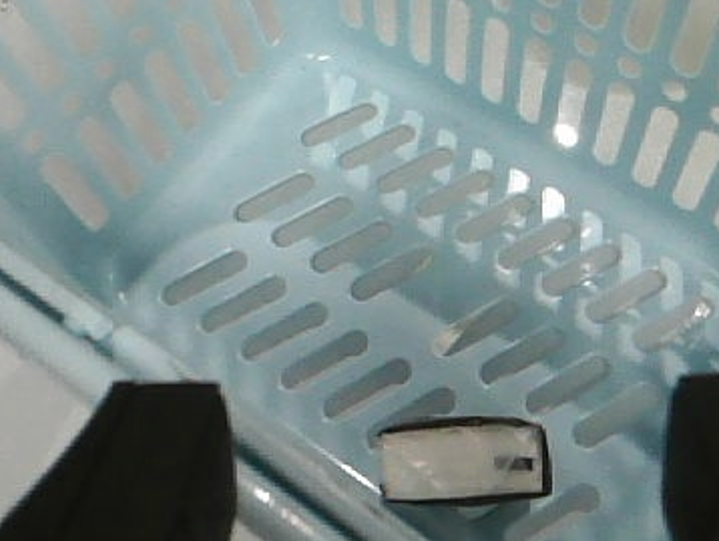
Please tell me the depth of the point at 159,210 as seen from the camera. The camera is 44.0 centimeters from the point at 159,210.
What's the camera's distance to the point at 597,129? Maybe 39.8 centimeters.
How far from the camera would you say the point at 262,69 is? Close to 45.4 centimeters.
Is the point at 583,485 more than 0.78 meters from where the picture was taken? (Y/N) N.
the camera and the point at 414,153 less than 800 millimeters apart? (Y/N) Y.
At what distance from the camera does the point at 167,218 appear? About 44.1 centimeters from the camera.
